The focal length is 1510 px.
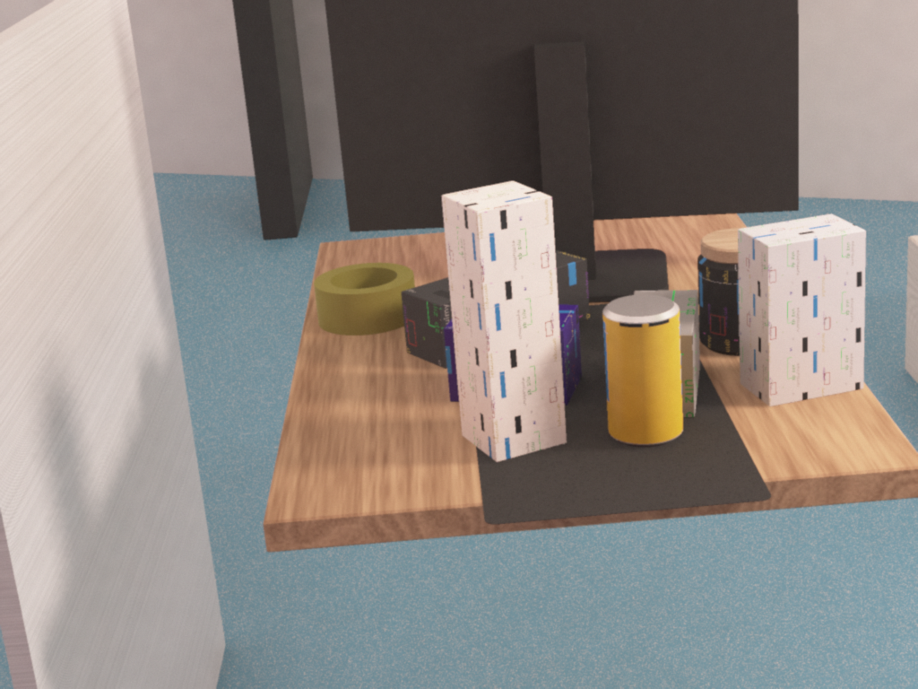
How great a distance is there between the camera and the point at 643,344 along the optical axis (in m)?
1.29

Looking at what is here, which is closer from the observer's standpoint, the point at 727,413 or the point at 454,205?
the point at 454,205

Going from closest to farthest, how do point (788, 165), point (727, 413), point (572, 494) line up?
point (572, 494)
point (727, 413)
point (788, 165)

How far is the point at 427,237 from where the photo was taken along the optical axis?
6.573ft

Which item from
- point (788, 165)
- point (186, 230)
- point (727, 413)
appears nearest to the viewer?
point (727, 413)

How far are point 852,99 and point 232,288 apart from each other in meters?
1.74

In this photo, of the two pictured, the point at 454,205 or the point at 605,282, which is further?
the point at 605,282

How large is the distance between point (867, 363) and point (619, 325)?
1.91m

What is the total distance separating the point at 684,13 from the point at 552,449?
0.58 meters

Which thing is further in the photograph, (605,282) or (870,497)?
(605,282)

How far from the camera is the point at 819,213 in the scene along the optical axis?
13.441 ft

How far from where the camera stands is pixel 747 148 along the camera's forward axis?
5.582 feet

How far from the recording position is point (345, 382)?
5.032ft

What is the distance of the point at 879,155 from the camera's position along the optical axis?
412.6cm

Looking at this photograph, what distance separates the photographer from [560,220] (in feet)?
5.66

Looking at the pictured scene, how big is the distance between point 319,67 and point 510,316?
3.62 m

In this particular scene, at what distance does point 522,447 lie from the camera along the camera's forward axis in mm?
1331

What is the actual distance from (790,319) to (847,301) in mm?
58

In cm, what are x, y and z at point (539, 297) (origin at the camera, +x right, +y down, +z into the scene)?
(6.9, -4.0, 129.4)

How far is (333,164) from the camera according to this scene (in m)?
4.87

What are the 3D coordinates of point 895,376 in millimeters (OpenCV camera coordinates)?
(864, 63, 2995)

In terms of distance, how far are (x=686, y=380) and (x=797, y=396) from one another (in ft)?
0.36

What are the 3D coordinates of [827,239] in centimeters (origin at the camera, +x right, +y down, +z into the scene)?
(33.0, -9.4, 135.1)
